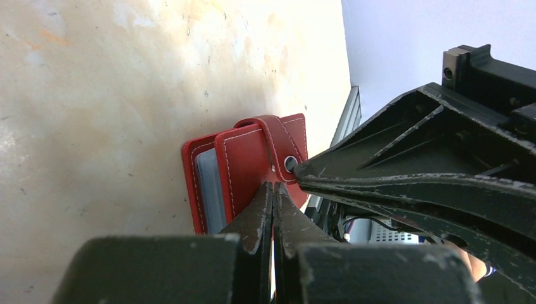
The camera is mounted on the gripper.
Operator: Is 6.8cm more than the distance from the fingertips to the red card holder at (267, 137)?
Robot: yes
